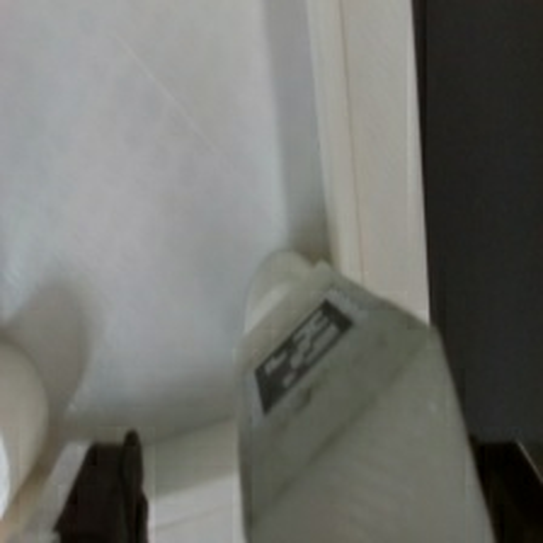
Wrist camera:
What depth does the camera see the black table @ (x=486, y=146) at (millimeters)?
Approx. 148 millimeters.

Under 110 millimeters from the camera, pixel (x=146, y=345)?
No.

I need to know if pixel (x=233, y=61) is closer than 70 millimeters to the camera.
No.

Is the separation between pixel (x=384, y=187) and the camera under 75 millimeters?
No.

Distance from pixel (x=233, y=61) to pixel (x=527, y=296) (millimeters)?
Approx. 129 millimeters.

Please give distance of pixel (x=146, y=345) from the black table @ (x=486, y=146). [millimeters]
Approx. 141 millimeters.

